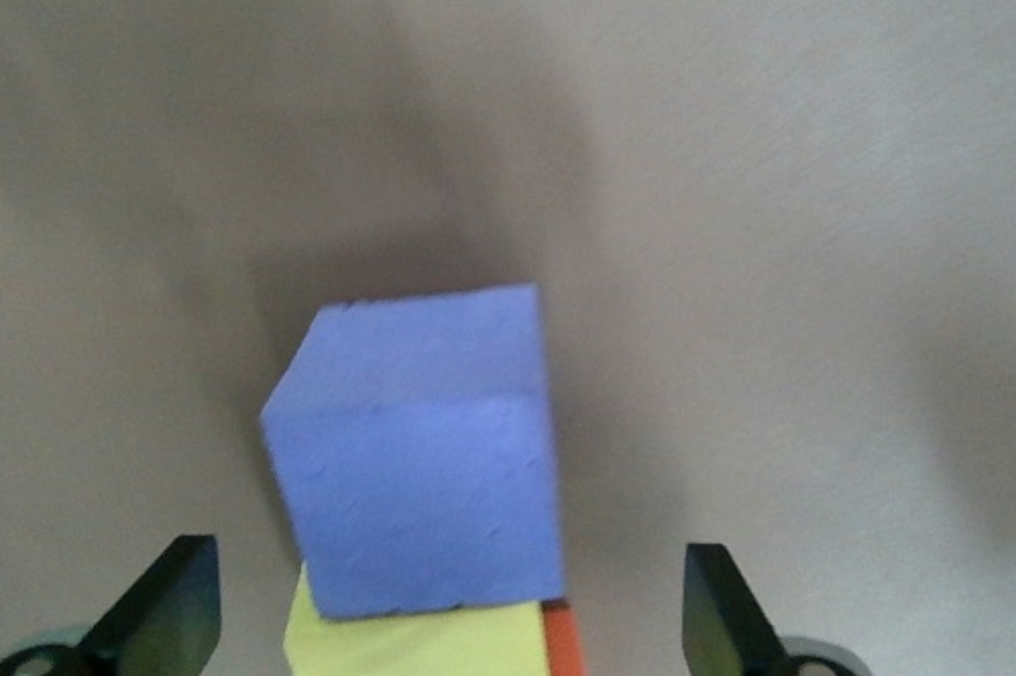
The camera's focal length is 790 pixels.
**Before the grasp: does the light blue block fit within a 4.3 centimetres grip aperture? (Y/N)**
N

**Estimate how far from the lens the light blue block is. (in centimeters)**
16.3 centimetres

